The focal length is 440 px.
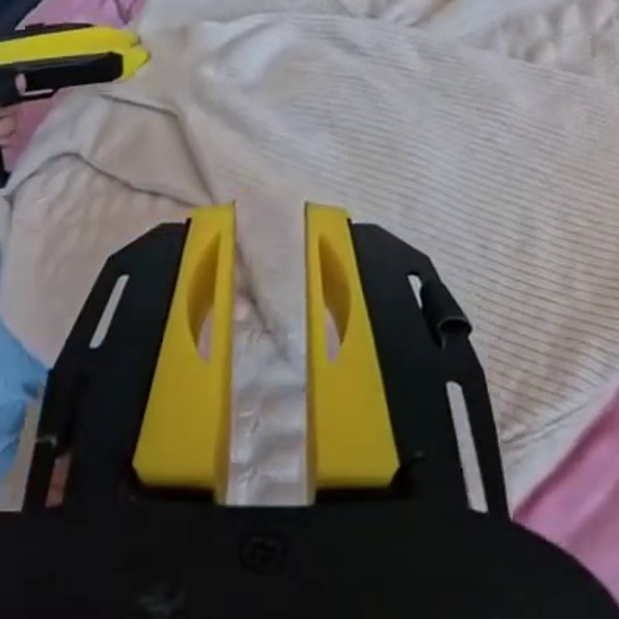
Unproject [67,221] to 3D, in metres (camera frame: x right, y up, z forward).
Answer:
(-0.221, 0.073, 0.357)

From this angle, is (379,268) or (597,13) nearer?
(379,268)

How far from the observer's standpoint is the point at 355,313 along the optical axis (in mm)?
88

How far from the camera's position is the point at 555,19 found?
0.270m

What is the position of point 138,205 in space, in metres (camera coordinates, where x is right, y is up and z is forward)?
(-0.139, 0.081, 0.330)

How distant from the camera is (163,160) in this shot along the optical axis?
1.079ft

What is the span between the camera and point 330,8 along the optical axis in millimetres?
329

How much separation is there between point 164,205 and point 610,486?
35.0 cm

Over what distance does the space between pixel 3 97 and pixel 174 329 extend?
247 millimetres

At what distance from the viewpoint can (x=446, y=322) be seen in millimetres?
87

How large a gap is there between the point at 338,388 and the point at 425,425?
0.053 ft

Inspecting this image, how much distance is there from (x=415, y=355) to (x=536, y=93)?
280mm

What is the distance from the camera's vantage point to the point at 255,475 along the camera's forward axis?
0.850 feet

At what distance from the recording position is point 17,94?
0.214m

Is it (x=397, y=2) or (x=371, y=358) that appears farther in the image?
(x=397, y=2)

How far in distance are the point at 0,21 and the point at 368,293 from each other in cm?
91.8

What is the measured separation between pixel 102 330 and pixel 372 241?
6.3cm

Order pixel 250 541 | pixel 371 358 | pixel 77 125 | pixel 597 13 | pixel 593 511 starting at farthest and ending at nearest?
pixel 77 125 > pixel 597 13 > pixel 593 511 > pixel 371 358 > pixel 250 541

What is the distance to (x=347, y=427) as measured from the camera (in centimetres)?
7.1

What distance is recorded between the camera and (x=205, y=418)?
71mm

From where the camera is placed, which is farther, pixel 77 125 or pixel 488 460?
pixel 77 125

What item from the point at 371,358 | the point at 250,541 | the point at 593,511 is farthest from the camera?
the point at 593,511

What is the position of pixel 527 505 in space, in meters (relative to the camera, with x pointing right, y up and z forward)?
(0.117, -0.110, 0.216)
